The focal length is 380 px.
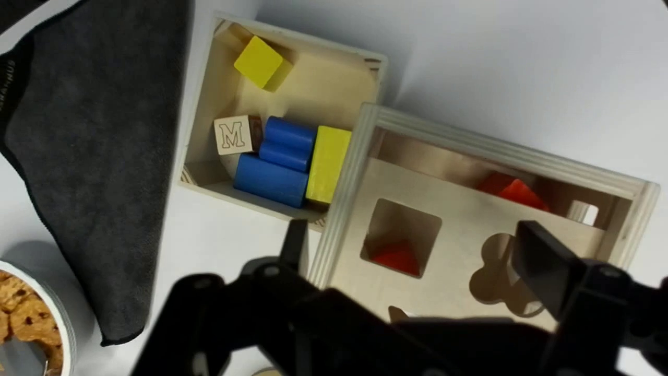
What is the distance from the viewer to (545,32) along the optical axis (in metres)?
0.296

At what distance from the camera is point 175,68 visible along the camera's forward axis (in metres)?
0.336

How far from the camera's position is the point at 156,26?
1.102 ft

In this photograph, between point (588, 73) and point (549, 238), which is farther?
point (588, 73)

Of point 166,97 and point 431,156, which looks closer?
point 431,156

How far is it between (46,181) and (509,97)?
435 millimetres

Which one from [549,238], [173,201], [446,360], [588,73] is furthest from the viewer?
[173,201]

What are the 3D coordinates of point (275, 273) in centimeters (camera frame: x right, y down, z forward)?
(-1.8, 2.5, 11.4)

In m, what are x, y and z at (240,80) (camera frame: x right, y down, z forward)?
(-0.084, -0.097, 0.338)

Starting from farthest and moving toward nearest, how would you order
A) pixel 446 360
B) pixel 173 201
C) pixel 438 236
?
pixel 173 201 > pixel 438 236 > pixel 446 360

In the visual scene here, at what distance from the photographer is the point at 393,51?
1.038ft

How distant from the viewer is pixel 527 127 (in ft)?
1.008

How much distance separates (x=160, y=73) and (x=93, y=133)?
92 millimetres

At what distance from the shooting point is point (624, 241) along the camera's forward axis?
0.578 feet

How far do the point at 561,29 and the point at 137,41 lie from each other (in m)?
0.353

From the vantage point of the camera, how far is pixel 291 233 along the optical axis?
5.54 inches

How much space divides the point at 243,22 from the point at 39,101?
0.784 feet

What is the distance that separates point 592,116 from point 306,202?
23.5 cm

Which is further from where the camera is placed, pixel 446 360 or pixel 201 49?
pixel 201 49

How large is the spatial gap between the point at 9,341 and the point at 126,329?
0.104m

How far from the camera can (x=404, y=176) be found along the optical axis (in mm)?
196

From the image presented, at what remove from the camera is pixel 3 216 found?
0.398 meters

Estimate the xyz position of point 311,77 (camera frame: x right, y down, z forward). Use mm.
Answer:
(-21, -96, 327)
